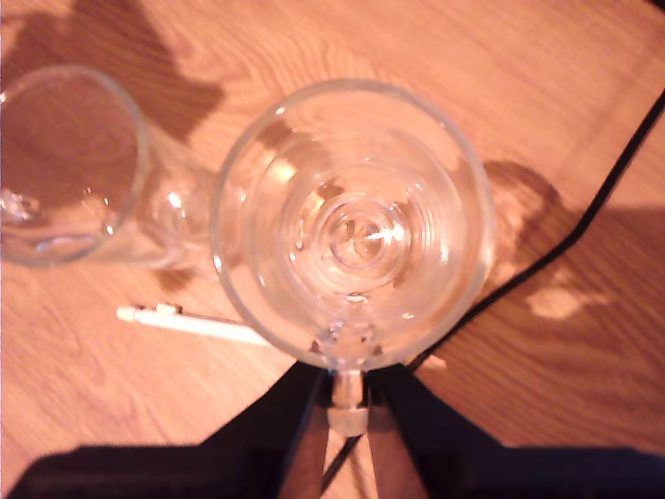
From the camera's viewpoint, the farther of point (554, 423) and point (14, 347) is point (14, 347).
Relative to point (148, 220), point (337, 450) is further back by 73 millimetres.
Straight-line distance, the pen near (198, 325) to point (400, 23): 190 millimetres.
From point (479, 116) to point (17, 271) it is 268 millimetres.
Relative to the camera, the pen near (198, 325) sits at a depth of 243 millimetres.
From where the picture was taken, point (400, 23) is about 251 millimetres away.
